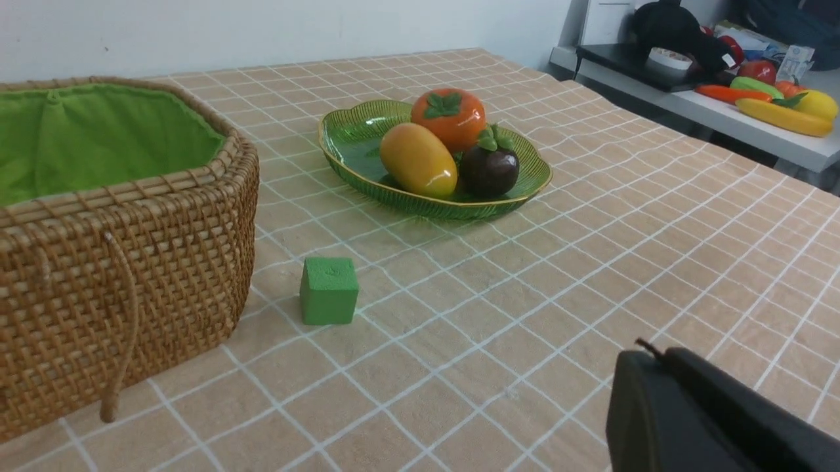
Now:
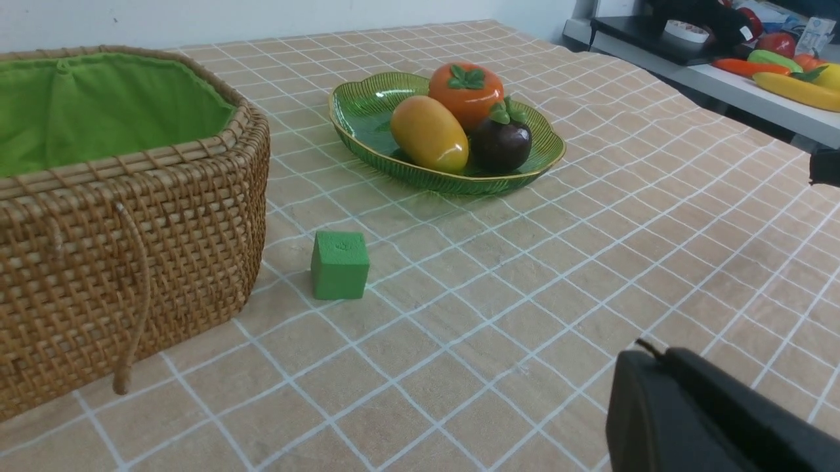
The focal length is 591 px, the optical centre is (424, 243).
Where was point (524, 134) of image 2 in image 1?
[511, 160]
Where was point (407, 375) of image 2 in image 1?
[396, 400]
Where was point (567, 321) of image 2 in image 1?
[556, 345]
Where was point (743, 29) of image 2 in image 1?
[725, 56]
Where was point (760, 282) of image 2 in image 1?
[746, 305]
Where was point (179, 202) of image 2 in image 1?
[168, 231]
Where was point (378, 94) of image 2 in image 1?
[367, 121]
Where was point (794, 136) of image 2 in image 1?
[777, 160]
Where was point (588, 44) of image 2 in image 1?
[574, 71]
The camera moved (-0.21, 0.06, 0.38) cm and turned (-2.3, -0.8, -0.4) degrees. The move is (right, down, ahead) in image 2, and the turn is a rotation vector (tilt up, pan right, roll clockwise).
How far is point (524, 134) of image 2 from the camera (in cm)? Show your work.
In image 1: (511, 160)
Lens distortion: small
With the camera's turn undone = (511, 160) rotated by (2.3, 0.8, 0.4) degrees = (521, 136)
Disparity in x = 521 - 524 = -3 px, too small to triangulate
Estimated depth: about 59.8 cm
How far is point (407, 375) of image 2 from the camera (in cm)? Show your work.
In image 1: (396, 400)
Lens distortion: small
With the camera's turn undone = (396, 400) rotated by (2.3, 0.8, 0.4) degrees = (403, 375)
Disparity in x = 403 - 407 = -4 px, too small to triangulate
Estimated depth: about 37.2 cm
